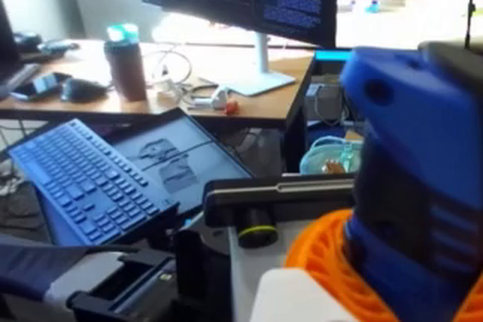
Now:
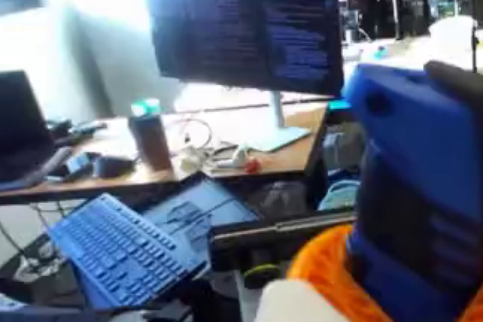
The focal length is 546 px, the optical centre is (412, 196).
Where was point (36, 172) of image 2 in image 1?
[0, 86]
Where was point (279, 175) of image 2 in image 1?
[258, 120]
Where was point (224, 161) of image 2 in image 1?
[202, 100]
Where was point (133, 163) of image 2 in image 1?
[105, 90]
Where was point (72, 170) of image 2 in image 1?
[39, 90]
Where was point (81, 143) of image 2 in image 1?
[50, 62]
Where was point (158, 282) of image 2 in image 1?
[128, 219]
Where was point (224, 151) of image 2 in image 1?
[203, 89]
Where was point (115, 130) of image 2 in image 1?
[88, 53]
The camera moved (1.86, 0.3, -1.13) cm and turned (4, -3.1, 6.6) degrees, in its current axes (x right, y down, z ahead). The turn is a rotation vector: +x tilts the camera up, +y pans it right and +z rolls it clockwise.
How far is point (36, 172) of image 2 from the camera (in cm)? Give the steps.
Match in image 1: (0, 86)
Lens distortion: small
Corrected for the turn = (0, 86) rotated by (-4, 3.1, -6.6) degrees = (41, 172)
Parallax in x = 41 - 36 = 5 px, too small to triangulate
Depth by eye ≈ 143.6 cm
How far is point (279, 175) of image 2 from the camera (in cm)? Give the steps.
Match in image 1: (258, 120)
Lens distortion: small
Corrected for the turn = (258, 120) rotated by (-4, 3.1, -6.6) degrees = (285, 175)
Parallax in x = 285 - 279 = 6 px, too small to triangulate
Depth by eye ≈ 139.1 cm
